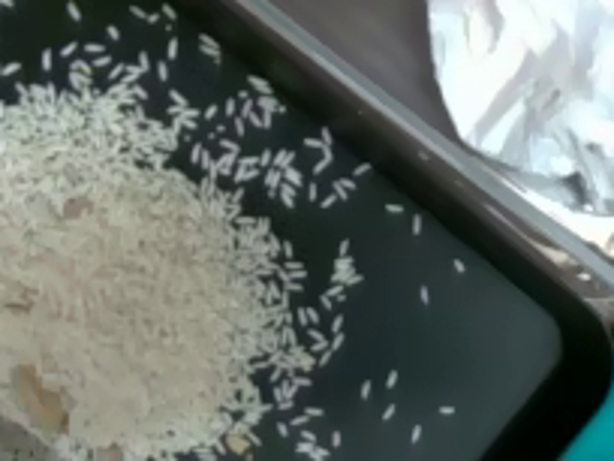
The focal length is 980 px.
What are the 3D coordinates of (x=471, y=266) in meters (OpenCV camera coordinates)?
(0.061, 0.013, 0.355)

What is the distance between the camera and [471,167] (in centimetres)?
32.5

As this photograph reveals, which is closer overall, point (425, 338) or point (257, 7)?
point (257, 7)

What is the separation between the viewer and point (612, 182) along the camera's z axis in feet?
1.094

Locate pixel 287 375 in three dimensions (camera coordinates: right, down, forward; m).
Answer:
(-0.006, 0.053, 0.361)

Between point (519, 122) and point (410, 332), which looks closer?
point (519, 122)

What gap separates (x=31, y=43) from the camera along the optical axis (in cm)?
36.0

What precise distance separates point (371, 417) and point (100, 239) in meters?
0.113

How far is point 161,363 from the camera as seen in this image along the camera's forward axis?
0.361 m

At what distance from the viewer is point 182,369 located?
1.185 ft

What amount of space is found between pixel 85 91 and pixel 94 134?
1.4cm

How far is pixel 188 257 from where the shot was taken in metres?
0.359

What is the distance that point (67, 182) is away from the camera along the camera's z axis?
36.0cm

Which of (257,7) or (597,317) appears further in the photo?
(597,317)

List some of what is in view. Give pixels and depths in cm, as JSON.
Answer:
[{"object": "shallow black rectangular tray", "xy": [477, 366], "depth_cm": 35.7}, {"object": "crumpled white paper napkin", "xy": [564, 22], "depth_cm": 31.7}]

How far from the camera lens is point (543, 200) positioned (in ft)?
1.119

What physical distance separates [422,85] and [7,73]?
0.458 feet

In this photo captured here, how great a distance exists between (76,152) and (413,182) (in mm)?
115
